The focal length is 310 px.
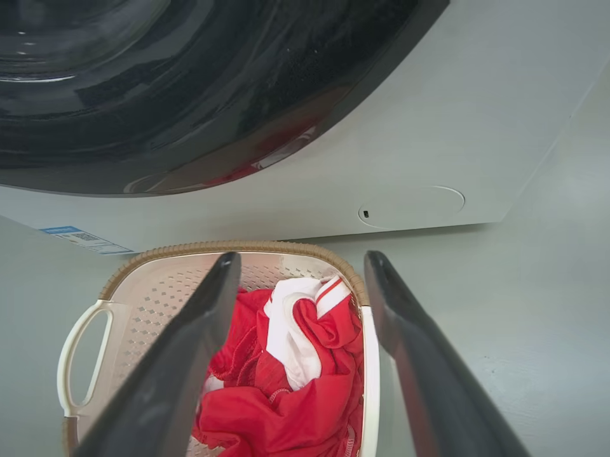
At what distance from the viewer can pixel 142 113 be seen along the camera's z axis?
0.682ft

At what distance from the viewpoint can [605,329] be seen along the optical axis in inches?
12.13

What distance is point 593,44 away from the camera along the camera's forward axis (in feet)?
0.577

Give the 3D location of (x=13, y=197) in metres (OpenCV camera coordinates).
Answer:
(-0.325, -0.035, 0.351)

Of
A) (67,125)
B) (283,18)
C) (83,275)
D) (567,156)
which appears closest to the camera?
(283,18)

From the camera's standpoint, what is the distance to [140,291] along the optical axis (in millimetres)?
362

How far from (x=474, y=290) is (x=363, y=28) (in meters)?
0.325

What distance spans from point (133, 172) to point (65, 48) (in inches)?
3.29

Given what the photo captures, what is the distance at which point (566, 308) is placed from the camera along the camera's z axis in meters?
0.329

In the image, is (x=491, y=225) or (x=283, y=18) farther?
(x=491, y=225)

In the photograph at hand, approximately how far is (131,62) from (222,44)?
2.31 inches

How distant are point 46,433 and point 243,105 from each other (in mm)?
610

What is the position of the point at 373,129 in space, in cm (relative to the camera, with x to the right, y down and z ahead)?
(5.2, -7.5, 24.3)

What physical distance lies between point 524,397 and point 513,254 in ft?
0.530

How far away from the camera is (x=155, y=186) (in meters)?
0.258

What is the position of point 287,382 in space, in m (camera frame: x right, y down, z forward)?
(-0.018, 0.158, 0.311)

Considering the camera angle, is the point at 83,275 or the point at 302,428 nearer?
the point at 302,428

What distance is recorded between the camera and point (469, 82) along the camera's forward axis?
203mm

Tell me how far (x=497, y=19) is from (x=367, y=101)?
82 mm

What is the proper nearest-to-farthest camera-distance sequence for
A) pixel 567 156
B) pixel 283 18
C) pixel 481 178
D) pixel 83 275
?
pixel 283 18
pixel 481 178
pixel 567 156
pixel 83 275

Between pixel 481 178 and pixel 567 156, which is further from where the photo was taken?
pixel 567 156

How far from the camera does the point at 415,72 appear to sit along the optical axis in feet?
0.650

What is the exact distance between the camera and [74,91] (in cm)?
20.3
